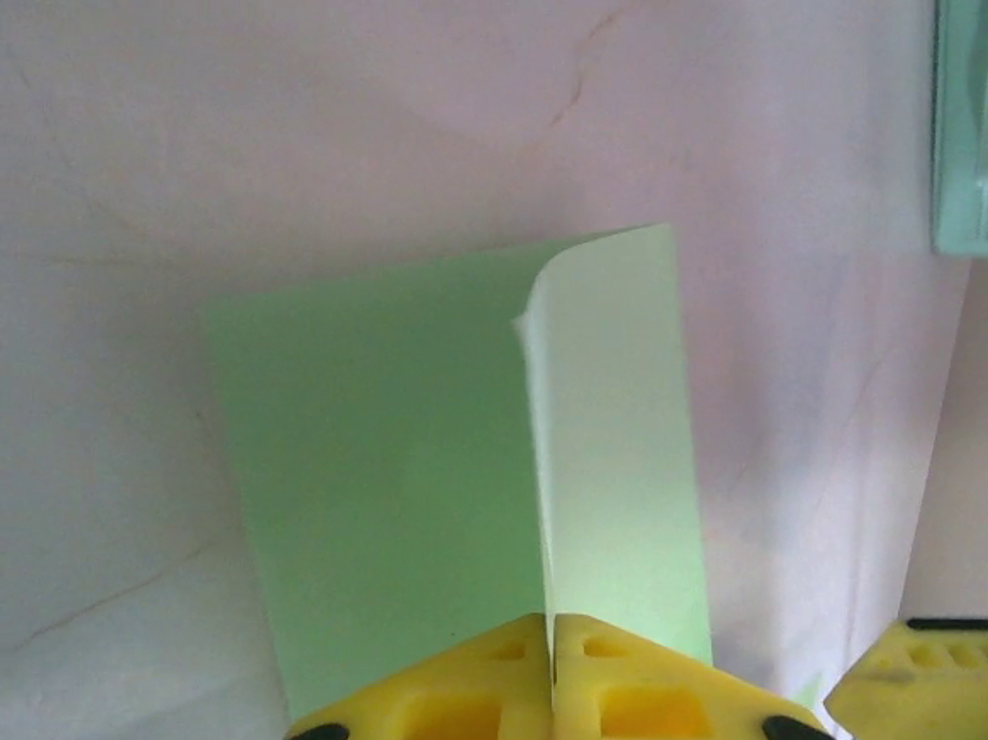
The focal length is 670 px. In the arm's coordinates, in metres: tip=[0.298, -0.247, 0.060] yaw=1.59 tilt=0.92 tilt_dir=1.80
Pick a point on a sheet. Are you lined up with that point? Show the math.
Sheet: pixel (426, 455)
Spot straight below the gripper: (379, 566)
Offset right in the picture ≈ 0.011 m
Offset up in the picture ≈ 0.017 m
Picture right, in the arm's axes = (cos(yaw), sin(yaw)) = (cos(1.59), sin(1.59)) = (-0.019, 1.000)
Picture up, in the arm's axes = (-sin(yaw), cos(yaw)) = (-1.000, -0.019)
Move = offset right × picture right + offset up × picture up = 0.011 × (-0.019, 1.000) + 0.017 × (-1.000, -0.019) = (-0.017, 0.011) m
Target = tip + move = (0.298, -0.247) + (-0.017, 0.011) = (0.281, -0.236) m
Length of the move = √((-0.017)² + 0.011²) = 0.02025 m
Lined up (within 0.02 m)? 0.02025 ≥ 0.02, so no
